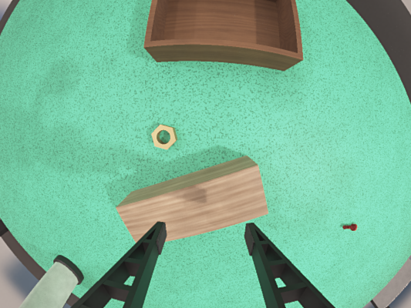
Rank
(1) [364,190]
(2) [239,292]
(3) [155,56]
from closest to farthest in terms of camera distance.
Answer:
(3) [155,56]
(1) [364,190]
(2) [239,292]

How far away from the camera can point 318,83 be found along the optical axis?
0.19 meters

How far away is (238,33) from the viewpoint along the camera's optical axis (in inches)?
6.86

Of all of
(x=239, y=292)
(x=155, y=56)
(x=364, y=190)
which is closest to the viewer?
(x=155, y=56)

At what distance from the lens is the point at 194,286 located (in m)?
0.25

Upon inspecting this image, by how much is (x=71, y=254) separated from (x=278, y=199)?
432 mm

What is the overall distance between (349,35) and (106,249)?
56.9 centimetres

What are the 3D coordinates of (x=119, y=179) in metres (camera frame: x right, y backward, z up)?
(-0.118, -0.213, -0.034)

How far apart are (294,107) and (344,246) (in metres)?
0.32

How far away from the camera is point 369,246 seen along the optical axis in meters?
0.25

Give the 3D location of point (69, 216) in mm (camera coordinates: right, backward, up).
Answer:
(-249, -228, -110)

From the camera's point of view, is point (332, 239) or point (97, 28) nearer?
point (97, 28)

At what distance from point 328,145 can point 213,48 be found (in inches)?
7.81

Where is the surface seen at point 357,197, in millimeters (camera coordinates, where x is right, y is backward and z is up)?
(279, -218, -74)

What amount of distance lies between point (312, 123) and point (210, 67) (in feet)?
0.49

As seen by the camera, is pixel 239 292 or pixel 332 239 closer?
pixel 332 239

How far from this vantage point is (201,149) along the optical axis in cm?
20.5

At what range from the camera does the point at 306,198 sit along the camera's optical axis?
217mm

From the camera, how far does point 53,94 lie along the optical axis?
0.617 feet

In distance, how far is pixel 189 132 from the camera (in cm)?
20.1

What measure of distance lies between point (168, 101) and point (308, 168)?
8.05 inches

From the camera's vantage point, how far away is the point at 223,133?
0.20 meters
